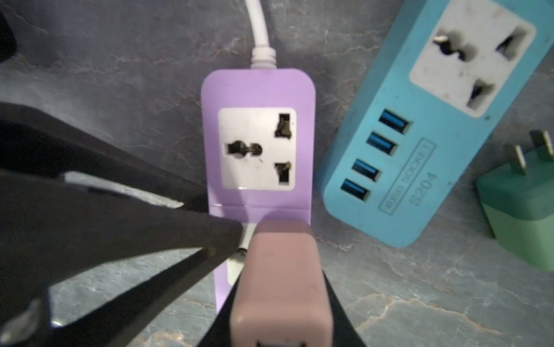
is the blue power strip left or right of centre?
Right

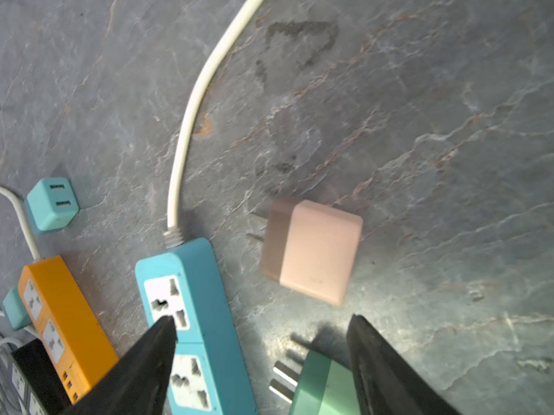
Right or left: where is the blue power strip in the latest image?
Left

